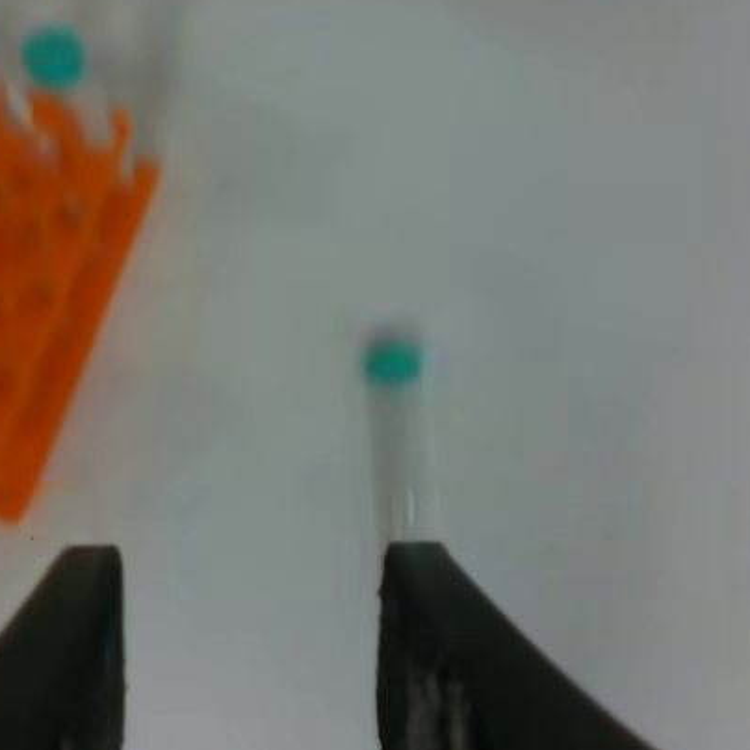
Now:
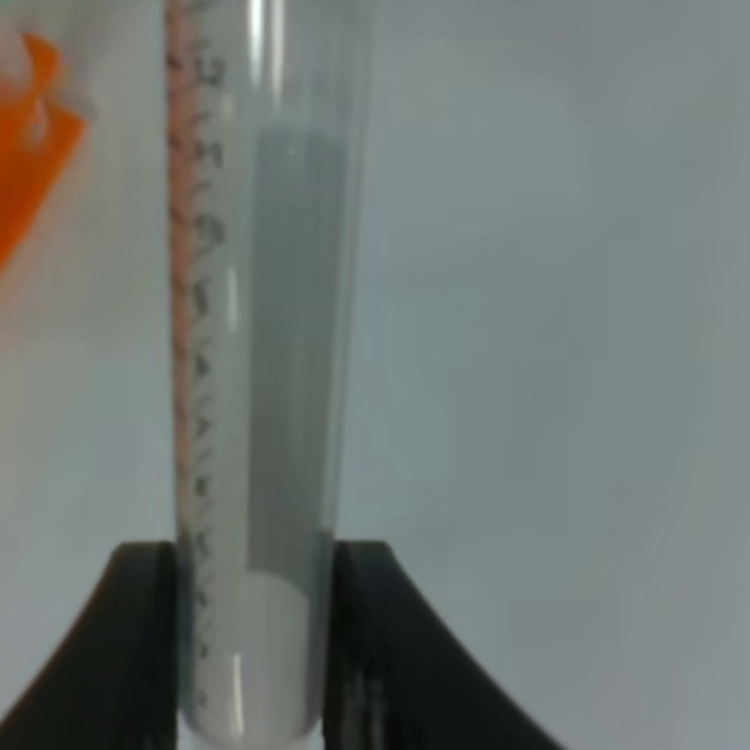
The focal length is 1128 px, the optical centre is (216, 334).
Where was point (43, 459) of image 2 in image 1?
[155, 390]
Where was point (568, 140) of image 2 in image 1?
[460, 101]
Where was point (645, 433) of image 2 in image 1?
[561, 277]
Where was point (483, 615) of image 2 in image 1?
[476, 423]
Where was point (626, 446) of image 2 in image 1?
[550, 288]
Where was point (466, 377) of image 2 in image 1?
[427, 270]
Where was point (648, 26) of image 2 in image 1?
[497, 15]
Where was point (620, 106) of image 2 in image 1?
[490, 70]
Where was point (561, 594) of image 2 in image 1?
[528, 397]
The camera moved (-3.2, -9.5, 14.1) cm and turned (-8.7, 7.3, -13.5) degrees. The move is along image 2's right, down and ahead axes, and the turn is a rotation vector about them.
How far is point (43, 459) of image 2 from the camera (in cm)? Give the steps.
Same point in image 1: (155, 390)
Lens distortion: small
Without the rotation = (155, 390) rotated by (8.7, -7.3, 13.5) degrees = (18, 186)
Parallax in y = 186 − 459 = -273 px
Pixels from centre = 186 − 334 = -148 px
Depth = (focal length × move down − pixels from centre × move ahead) / parallax = (1128 × (-9.5) − (-148) × 14.1) / (-273) = (-10716 − (-2086.8)) / (-273) = -8629.2 / (-273) = 31.6 cm
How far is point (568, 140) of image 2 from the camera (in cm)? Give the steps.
Same point in image 1: (460, 101)
Lens distortion: small
Without the rotation = (460, 101) rotated by (8.7, -7.3, 13.5) degrees = (389, -27)
Parallax in x = 389 − 568 = -179 px
Pixels from centre = 389 − 216 = 173 px
Depth = (focal length × move right − pixels from centre × move ahead) / parallax = (1128 × (-3.2) − 173 × 14.1) / (-179) = (-3609.6 − 2439.3) / (-179) = -6048.9 / (-179) = 33.8 cm
